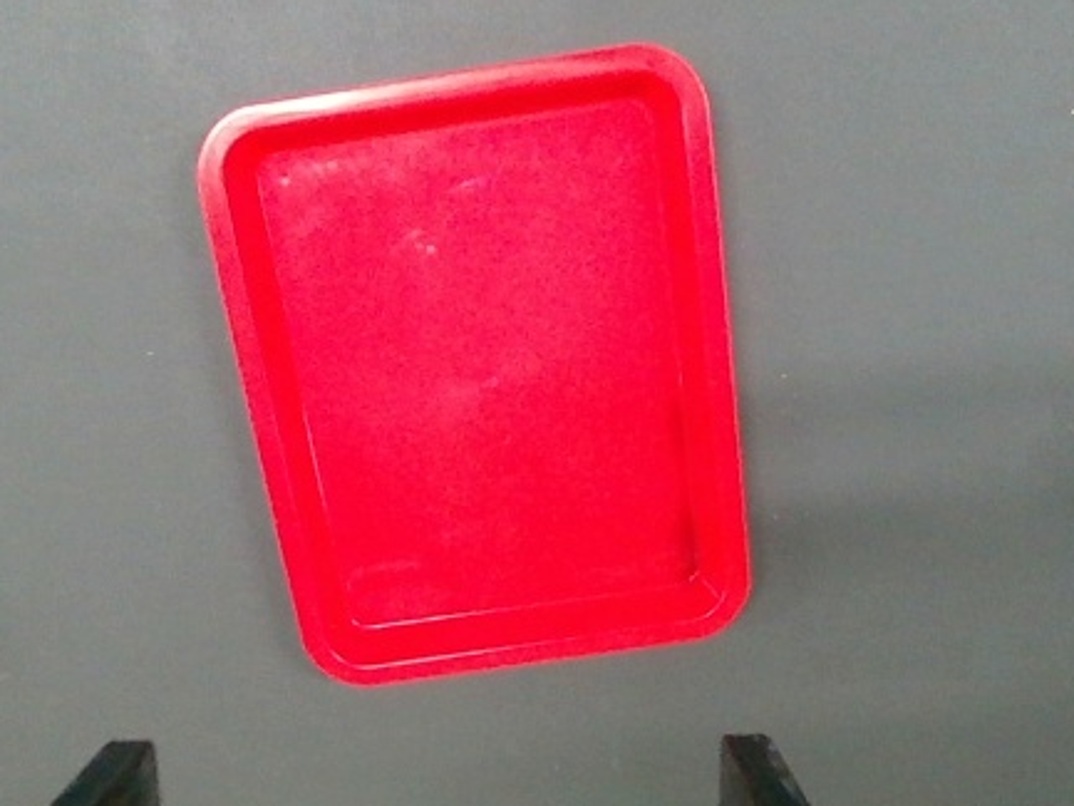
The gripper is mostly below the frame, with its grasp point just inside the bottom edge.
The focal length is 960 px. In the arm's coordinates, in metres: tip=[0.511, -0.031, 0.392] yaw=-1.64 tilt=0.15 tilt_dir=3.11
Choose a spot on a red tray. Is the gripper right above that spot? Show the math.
Red tray: pixel (484, 363)
Where the gripper would land: (480, 378)
Error right in the picture ≈ 0.002 m
Error up in the picture ≈ 0.009 m
Picture right, in the arm's axes = (cos(yaw), sin(yaw)) = (cos(-1.64), sin(-1.64)) = (-0.069, -0.998)
Picture up, in the arm's axes = (-sin(yaw), cos(yaw)) = (0.998, -0.069)
Move = error right * picture right + error up * picture up = 0.002 * (-0.069, -0.998) + 0.009 * (0.998, -0.069) = (0.009, -0.003) m
Target = tip + move = (0.511, -0.031) + (0.009, -0.003) = (0.520, -0.034) m
Distance to move = sqrt(0.009^2 + (-0.003)^2) = 0.009 m
Lined up (within 0.02 m)? 0.009 < 0.02, so yes
